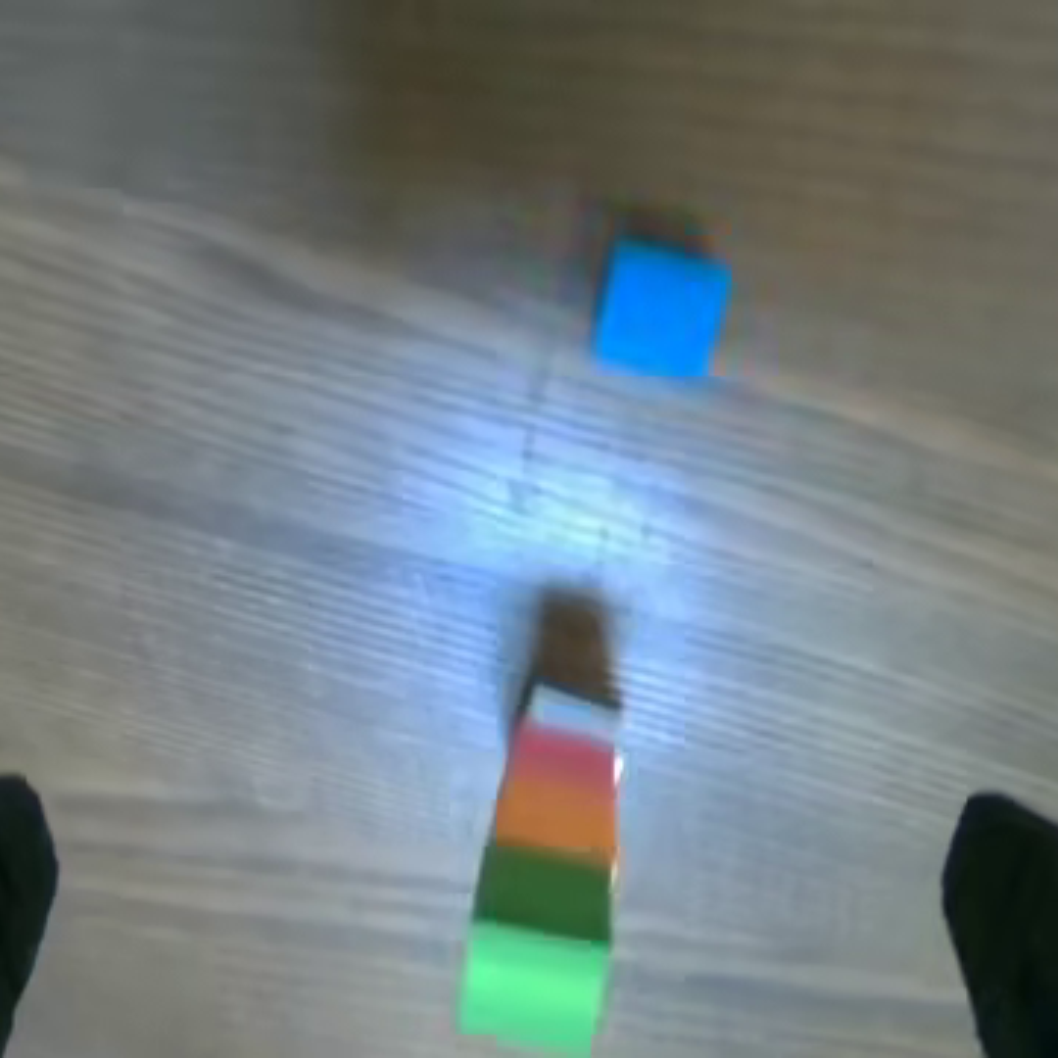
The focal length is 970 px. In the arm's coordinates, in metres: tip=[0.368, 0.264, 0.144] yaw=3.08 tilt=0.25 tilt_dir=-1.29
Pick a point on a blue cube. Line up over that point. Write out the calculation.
Blue cube: at (665, 310)
Spot straight below the gripper: (554, 503)
Offset right in the picture ≈ 0.024 m
Offset up in the picture ≈ 0.051 m
Picture right, in the arm's axes = (cos(yaw), sin(yaw)) = (cos(3.08), sin(3.08)) = (-0.998, 0.062)
Picture up, in the arm's axes = (-sin(yaw), cos(yaw)) = (-0.062, -0.998)
Move = offset right × picture right + offset up × picture up = 0.024 × (-0.998, 0.062) + 0.051 × (-0.062, -0.998) = (-0.027, -0.049) m
Target = tip + move = (0.368, 0.264) + (-0.027, -0.049) = (0.341, 0.215) m
Distance to move = √((-0.027)² + (-0.049)²) = 0.056 m
Already lined up (within 0.02 m)? 0.056 ≥ 0.02, so no
